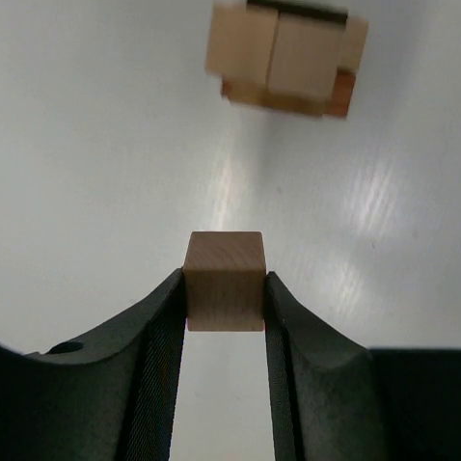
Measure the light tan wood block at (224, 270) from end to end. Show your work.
True size ≈ 3.9 cm
Endpoints: (224, 231), (224, 331)
Size in pixels = 331 - 231 = 100 px
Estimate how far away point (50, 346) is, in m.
0.37
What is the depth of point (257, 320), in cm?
14.2
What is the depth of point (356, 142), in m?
0.28
